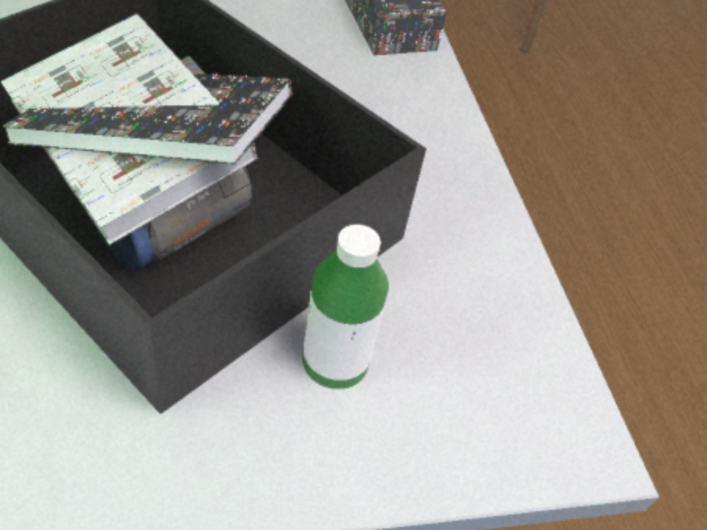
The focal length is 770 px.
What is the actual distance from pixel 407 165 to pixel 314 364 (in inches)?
7.53

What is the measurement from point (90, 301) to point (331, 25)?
0.57 meters

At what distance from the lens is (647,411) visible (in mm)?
1417

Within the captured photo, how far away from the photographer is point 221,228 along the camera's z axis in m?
0.75

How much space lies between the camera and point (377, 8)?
94.5 cm

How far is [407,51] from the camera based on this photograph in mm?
989

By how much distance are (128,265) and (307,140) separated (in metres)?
0.23

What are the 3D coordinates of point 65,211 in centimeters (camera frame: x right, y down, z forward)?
(-28.3, -5.3, 73.8)

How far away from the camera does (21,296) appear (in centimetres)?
67.0

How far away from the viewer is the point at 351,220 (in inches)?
26.03

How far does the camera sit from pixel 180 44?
874 mm

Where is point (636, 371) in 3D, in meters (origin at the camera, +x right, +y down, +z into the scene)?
(0.527, 0.199, 1.471)

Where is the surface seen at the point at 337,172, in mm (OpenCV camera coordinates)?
(-16, -96, 786)

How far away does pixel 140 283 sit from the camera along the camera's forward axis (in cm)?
69.3

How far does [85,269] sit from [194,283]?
148mm

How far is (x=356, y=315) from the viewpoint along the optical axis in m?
0.57
